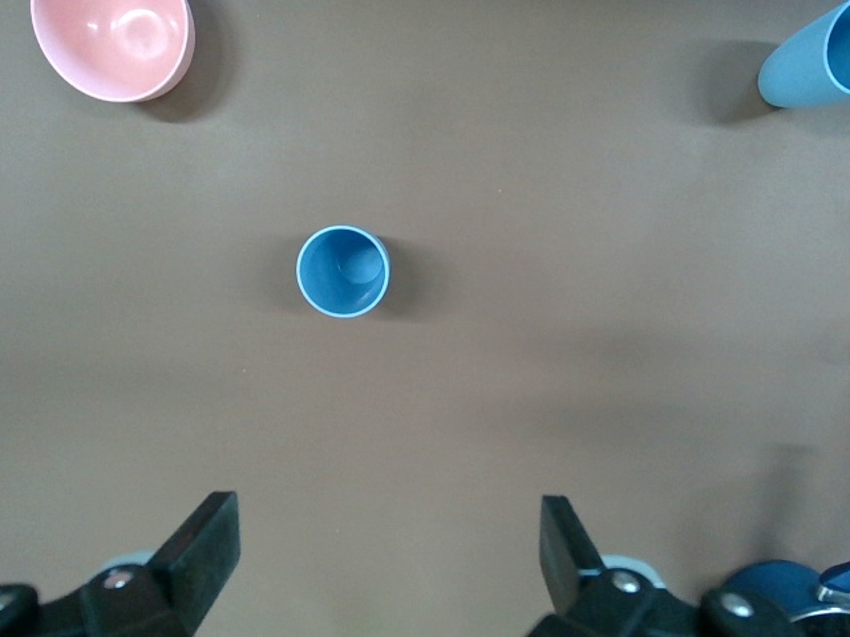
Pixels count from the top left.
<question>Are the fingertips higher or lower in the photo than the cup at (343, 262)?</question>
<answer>Lower.</answer>
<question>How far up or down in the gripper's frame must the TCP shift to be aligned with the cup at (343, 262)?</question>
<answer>Up by 3.0 inches.</answer>
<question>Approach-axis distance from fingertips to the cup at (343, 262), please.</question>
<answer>15.2 inches.</answer>
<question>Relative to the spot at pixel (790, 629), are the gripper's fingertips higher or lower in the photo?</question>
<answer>Higher.</answer>
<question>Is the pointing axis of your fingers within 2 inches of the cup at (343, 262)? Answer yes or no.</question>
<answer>No.</answer>
